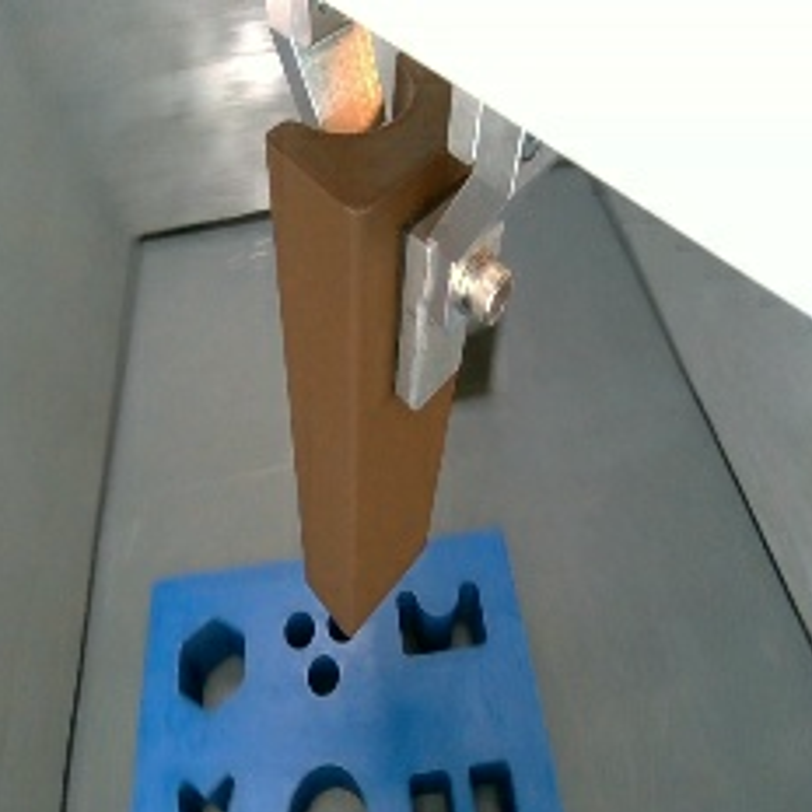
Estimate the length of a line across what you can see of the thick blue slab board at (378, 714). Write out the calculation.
True size ~ 22.9 cm
Endpoints: (141, 714), (540, 714)
Apparent size = 540 - 141 = 399 px
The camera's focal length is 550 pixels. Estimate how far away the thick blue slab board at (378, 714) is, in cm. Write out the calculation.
Distance = focal length * true size / apparent size = 550 * 22.9 / 399 = 31.6 cm
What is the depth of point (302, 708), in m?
0.315
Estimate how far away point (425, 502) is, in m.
0.210
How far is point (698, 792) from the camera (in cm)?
32.8
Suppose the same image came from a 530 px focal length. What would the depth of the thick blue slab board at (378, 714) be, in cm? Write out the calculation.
Distance = focal length * true size / apparent size = 530 * 22.9 / 399 = 30.4 cm
